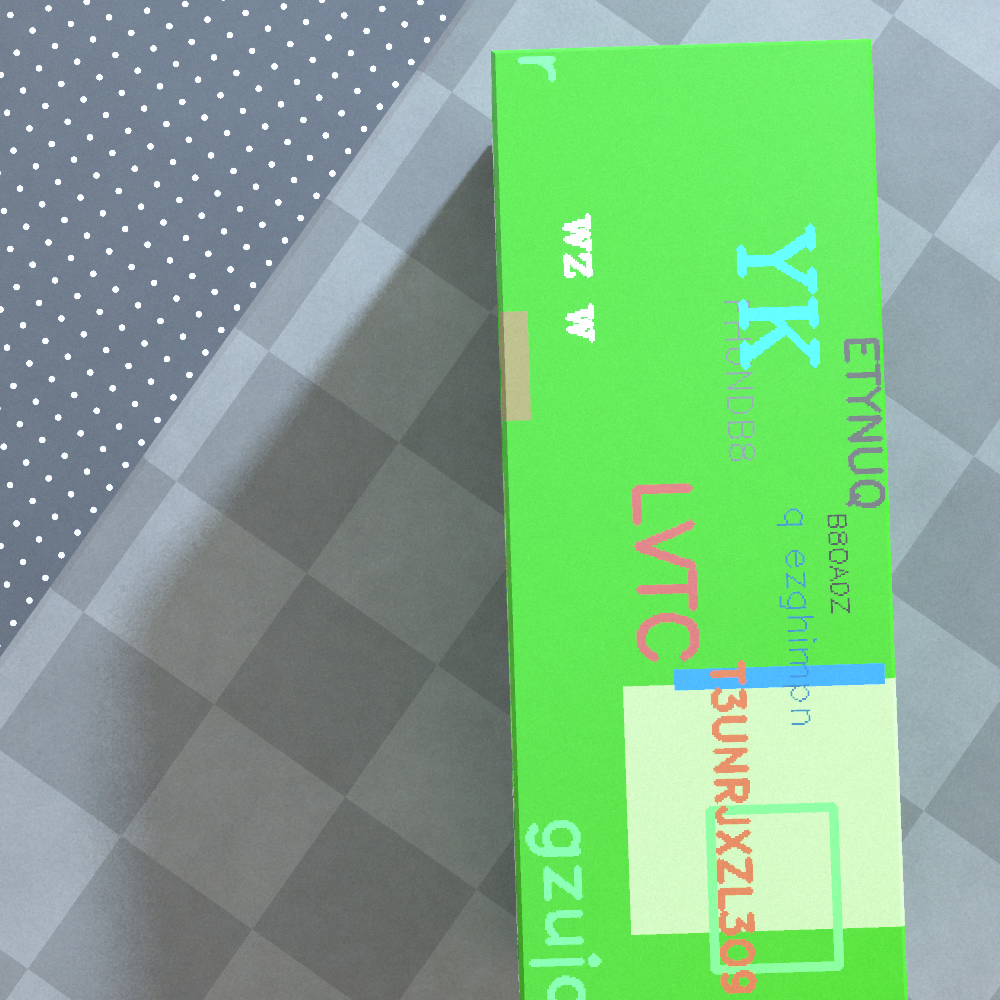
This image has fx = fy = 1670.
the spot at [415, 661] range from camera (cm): 38
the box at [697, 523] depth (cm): 31
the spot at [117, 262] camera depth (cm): 100
